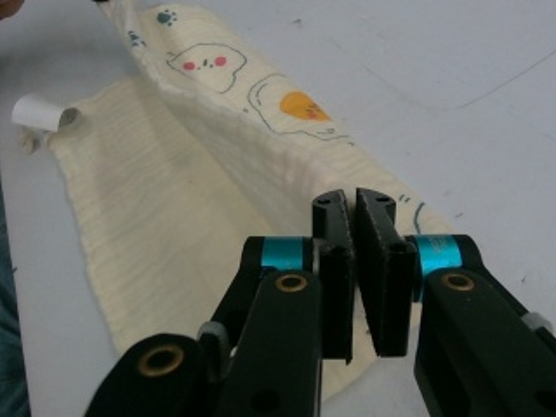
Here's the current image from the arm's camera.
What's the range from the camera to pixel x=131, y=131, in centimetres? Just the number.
28.5
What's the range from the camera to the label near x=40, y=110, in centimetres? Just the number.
29.9
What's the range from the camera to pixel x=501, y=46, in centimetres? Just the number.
24.9
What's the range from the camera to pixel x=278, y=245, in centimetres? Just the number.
8.7
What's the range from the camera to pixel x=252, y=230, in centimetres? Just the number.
21.2
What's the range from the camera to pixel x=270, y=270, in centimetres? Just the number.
8.4
